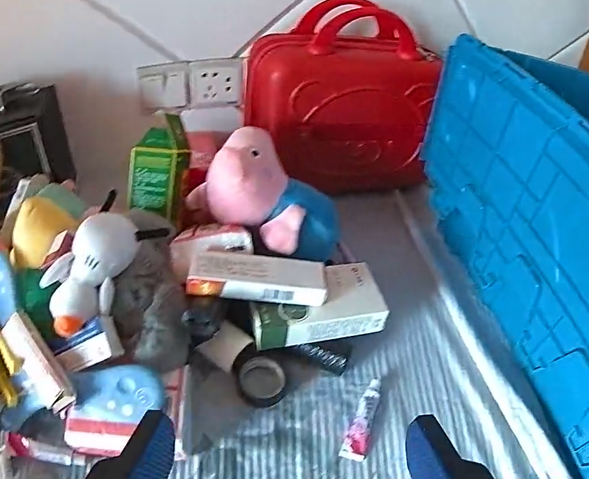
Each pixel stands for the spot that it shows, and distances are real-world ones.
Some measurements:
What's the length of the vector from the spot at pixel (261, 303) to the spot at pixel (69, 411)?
219 mm
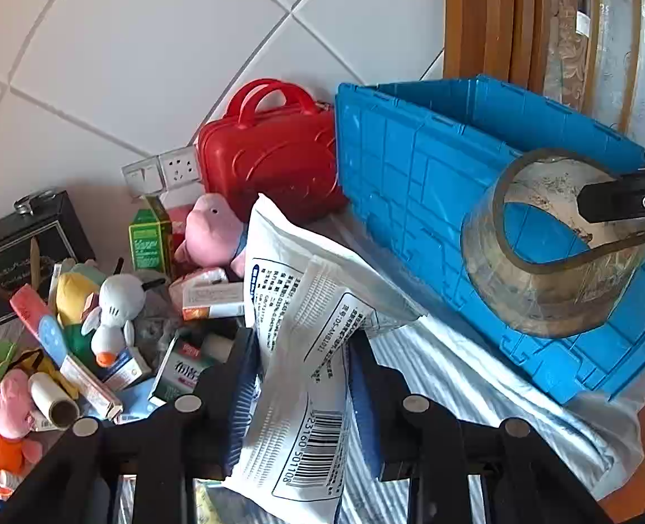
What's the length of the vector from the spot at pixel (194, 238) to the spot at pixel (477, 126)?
661 mm
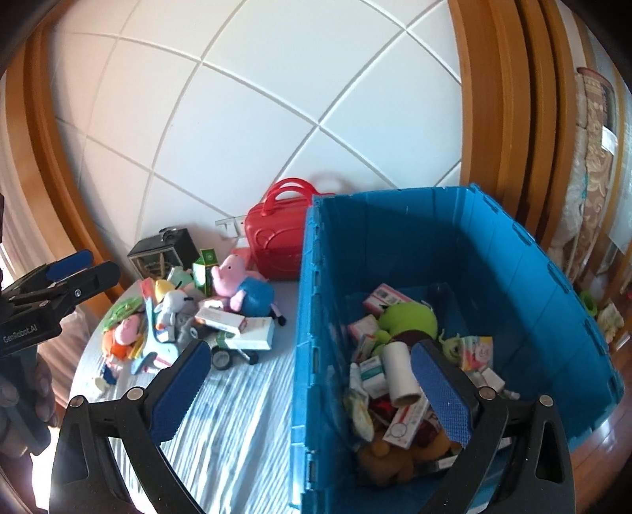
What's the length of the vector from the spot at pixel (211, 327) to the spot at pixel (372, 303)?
406 mm
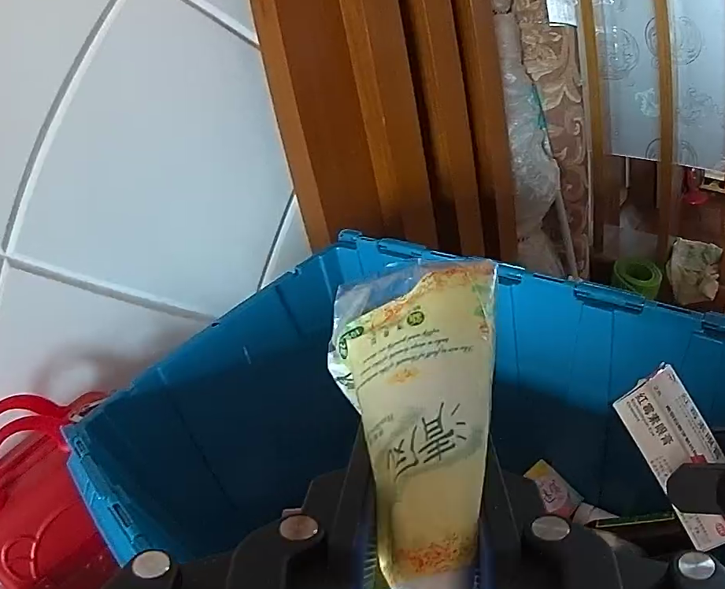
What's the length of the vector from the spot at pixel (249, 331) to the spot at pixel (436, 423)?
453 mm
